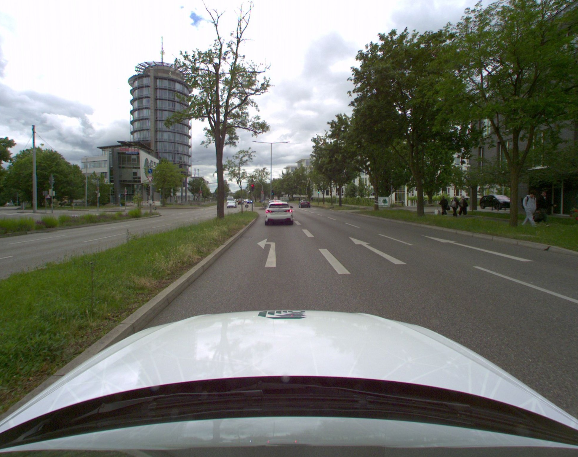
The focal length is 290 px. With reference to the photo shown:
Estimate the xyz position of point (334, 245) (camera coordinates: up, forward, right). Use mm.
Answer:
(-529, 9594, 1486)

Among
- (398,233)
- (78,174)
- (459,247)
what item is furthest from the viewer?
(78,174)

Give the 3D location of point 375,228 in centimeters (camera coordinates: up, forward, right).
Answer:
(2, 1471, 432)

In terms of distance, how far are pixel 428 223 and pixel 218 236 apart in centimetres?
1048

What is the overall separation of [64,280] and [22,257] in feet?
19.6

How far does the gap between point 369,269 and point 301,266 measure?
1.48 m

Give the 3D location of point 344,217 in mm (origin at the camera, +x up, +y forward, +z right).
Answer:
(919, 23577, 4516)

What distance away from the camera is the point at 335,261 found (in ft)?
23.5

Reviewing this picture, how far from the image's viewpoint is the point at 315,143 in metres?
41.7

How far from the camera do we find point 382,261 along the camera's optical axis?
23.4 feet

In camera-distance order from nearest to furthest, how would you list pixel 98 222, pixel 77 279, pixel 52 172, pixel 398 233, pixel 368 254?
pixel 77 279 < pixel 368 254 < pixel 398 233 < pixel 98 222 < pixel 52 172

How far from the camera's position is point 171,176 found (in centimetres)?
6071

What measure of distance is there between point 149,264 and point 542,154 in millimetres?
19086

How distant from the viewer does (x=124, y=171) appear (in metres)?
72.4

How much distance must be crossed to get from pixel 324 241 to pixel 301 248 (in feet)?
5.77

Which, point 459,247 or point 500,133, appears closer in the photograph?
point 459,247

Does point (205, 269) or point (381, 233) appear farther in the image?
point (381, 233)

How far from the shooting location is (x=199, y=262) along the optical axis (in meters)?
6.77

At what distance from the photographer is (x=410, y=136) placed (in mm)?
20115

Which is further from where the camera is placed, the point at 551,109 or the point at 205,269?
the point at 551,109

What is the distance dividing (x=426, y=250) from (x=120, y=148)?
81.9 meters

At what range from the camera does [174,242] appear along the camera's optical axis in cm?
872

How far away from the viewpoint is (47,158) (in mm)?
55195
